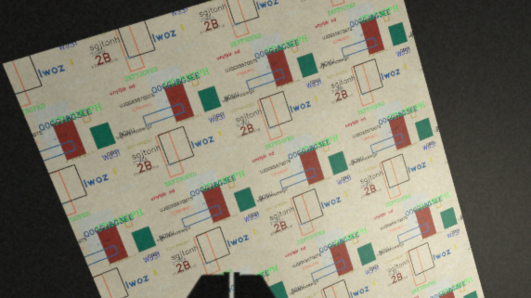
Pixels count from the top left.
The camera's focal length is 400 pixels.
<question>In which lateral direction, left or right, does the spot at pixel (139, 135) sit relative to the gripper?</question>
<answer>That's left.</answer>
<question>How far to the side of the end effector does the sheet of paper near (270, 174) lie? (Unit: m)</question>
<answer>About 0.020 m to the right, I think.</answer>
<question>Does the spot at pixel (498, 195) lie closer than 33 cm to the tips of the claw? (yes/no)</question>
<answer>Yes.</answer>
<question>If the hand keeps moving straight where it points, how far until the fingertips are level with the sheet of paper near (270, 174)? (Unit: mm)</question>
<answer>125 mm.</answer>
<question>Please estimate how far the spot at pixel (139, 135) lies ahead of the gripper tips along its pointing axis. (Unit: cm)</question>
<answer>The spot at pixel (139, 135): 12.0 cm.</answer>
